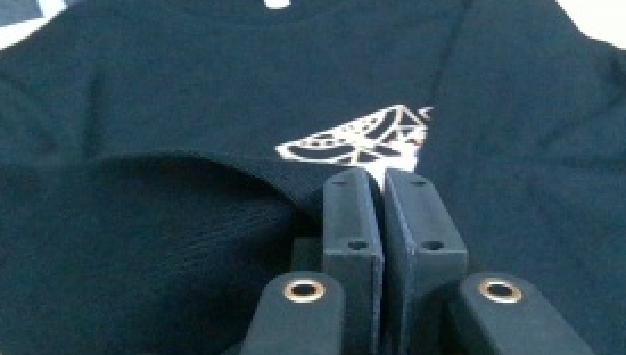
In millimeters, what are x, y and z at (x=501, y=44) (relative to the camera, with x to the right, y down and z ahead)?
(136, -96, 350)

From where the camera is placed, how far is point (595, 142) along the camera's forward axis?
29.7 cm

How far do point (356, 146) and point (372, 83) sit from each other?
0.062 metres

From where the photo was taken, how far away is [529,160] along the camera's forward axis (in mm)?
285

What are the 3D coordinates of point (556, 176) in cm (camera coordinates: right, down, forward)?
(13.9, -0.1, 27.8)

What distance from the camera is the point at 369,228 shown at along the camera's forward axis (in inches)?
3.39

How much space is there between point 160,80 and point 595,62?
0.978ft

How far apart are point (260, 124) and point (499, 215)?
144 mm

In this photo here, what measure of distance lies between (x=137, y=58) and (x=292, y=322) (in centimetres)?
29.6

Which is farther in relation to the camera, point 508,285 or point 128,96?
point 128,96

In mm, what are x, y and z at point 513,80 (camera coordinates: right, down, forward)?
(135, -65, 329)

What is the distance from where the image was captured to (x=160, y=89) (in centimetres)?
30.6

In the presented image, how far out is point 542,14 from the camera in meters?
0.367

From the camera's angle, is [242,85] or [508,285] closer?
[508,285]

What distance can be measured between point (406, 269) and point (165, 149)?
22.2 cm

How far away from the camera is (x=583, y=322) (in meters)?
0.227

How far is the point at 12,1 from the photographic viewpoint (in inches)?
60.14

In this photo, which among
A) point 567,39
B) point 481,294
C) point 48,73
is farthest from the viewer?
point 567,39

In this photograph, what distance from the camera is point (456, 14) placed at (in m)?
0.386

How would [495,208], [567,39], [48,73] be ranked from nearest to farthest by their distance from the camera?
[495,208]
[48,73]
[567,39]

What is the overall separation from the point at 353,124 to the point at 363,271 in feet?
0.744

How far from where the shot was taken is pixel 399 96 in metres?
0.320
